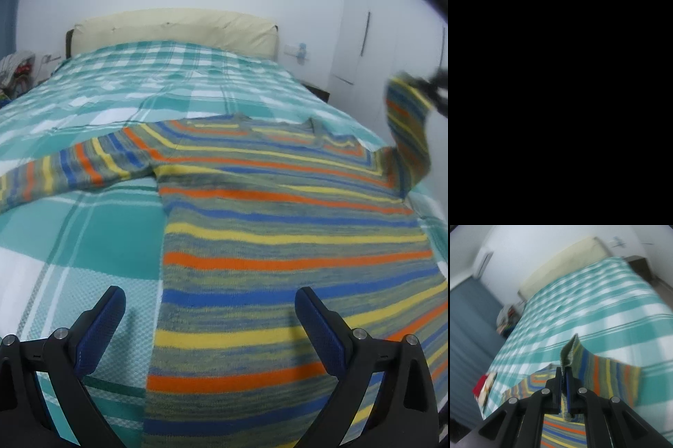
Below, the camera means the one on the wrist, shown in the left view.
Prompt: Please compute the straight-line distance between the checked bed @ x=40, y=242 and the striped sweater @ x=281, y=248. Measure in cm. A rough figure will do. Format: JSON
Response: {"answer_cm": 20}

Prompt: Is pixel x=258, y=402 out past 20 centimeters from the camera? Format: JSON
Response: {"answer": false}

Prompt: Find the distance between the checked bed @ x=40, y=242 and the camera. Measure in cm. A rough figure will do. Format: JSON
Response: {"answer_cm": 13}

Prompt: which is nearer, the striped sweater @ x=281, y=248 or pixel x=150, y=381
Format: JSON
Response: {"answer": "pixel x=150, y=381"}

